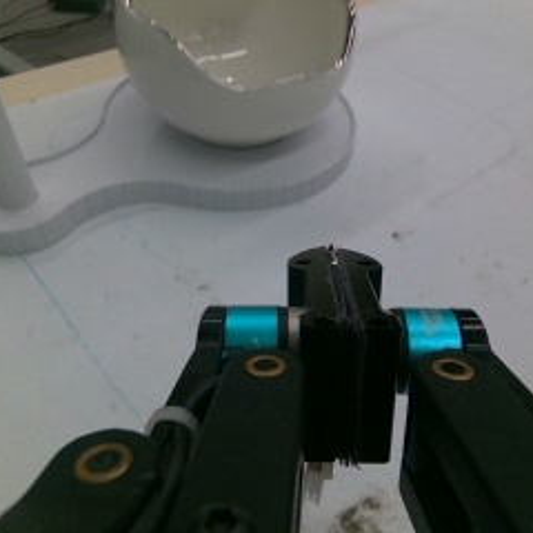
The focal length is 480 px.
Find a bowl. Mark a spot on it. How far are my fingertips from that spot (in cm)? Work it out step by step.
Where the fingertips would meet: pixel (325, 298), depth ≈ 11.4 cm
Bowl: pixel (236, 63), depth ≈ 32.5 cm
Ahead = object depth − fingertip depth = 32.5 − 11.4 = 21.1 cm
Right of the fingertips ≈ -4.2 cm
Down from the fingertips ≈ -14.5 cm
Total distance = √(ahead² + right² + down²) = √(21.1² + (-4.2)² + (-14.5)²) = 25.9 cm
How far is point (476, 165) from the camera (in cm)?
33.4
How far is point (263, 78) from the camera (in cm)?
32.6
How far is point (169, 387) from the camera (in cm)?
20.5
